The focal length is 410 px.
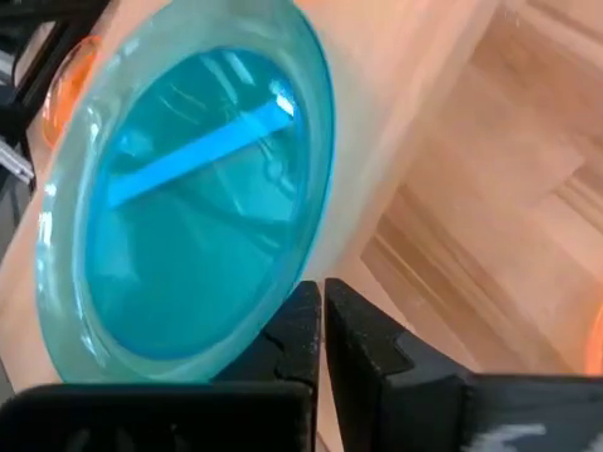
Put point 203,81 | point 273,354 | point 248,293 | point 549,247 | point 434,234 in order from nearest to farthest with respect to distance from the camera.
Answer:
point 273,354 → point 248,293 → point 203,81 → point 549,247 → point 434,234

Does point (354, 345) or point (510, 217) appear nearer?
point (354, 345)

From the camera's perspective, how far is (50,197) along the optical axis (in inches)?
7.73

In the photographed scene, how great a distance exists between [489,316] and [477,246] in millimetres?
39

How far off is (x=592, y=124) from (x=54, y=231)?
0.917 ft

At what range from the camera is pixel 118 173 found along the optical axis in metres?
0.184

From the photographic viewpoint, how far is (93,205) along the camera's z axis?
187 mm

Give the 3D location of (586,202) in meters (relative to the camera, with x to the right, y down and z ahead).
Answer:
(0.145, -0.012, 0.214)

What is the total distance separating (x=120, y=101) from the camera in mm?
187

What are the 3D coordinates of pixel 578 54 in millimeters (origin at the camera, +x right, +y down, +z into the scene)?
(153, -95, 232)

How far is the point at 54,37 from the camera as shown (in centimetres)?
60.3

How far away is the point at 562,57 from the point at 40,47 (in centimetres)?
70.9

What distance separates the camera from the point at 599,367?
19.6 centimetres

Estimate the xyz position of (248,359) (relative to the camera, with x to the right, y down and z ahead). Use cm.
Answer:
(-0.8, 2.1, 6.4)

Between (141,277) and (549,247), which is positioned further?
(549,247)

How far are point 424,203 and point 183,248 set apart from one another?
157mm

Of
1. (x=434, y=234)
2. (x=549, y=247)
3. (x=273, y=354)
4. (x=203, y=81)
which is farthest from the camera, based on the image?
(x=434, y=234)

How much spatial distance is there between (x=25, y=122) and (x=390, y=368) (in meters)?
0.749

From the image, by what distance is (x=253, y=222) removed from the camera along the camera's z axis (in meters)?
0.154

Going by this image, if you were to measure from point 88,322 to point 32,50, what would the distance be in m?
0.685

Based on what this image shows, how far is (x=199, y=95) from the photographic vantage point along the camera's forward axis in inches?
6.68

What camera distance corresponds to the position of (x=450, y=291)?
238 millimetres
